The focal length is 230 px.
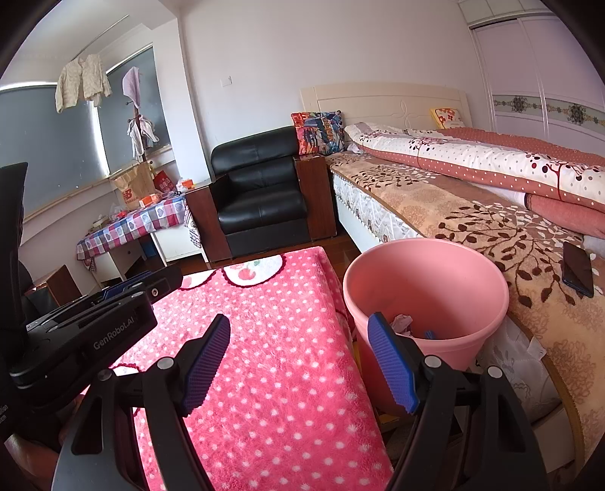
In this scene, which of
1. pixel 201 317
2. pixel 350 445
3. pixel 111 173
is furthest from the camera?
pixel 111 173

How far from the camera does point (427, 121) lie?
1667 millimetres

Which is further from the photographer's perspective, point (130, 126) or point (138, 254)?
point (138, 254)

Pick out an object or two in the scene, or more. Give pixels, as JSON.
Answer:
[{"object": "dark phone", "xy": [577, 272]}]

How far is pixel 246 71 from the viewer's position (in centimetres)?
150.7

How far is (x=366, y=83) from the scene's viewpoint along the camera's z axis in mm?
1540

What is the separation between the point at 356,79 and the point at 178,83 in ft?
5.126

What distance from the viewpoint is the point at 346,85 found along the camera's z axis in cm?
154.7

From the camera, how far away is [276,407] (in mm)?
191

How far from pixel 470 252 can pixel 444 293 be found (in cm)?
8.8

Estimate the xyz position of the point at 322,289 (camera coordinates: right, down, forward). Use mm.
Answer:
(31, 46, 330)

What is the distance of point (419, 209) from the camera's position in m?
0.514

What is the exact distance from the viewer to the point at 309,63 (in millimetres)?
1496

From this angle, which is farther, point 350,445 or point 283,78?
point 283,78

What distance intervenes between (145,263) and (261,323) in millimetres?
2128

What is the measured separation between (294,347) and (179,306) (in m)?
0.235

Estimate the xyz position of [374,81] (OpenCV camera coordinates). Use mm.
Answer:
(664, -1569, 1565)

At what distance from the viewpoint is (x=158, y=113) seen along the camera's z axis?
5.047 feet
